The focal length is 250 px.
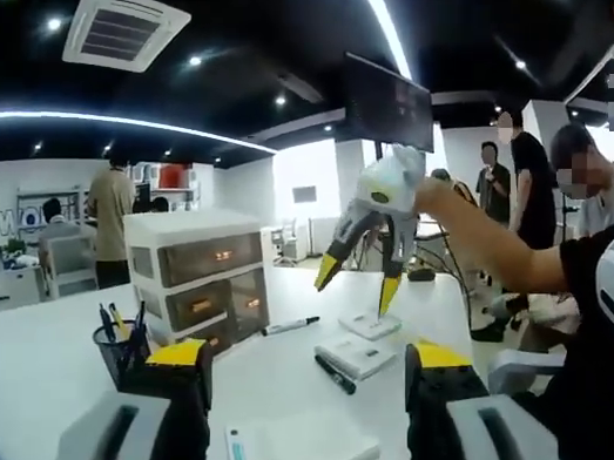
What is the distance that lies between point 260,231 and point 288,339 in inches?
8.34

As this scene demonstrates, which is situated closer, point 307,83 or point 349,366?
point 349,366

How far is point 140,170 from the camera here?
13.783ft

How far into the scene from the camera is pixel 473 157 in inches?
146.73

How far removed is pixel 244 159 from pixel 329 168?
2113 millimetres

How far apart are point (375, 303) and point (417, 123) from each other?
0.866 metres

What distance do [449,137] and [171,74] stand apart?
4.653 m

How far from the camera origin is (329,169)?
5097 millimetres

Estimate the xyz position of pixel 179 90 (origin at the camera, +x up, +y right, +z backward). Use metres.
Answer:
(1.945, -1.799, -2.746)

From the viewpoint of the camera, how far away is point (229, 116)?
3965mm

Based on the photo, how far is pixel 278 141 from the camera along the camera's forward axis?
5.235 metres

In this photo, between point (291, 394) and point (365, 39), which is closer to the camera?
point (291, 394)

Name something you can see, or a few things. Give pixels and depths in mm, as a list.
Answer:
- drawers [197,274]: 341 mm

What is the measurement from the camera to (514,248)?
0.297 m

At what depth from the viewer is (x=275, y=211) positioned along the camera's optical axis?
218.42 inches

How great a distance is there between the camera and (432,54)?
2.189 metres

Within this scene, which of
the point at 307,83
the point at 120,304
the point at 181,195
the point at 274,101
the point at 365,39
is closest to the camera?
the point at 120,304

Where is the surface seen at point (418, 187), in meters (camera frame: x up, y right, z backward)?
(0.050, 0.130, -0.266)
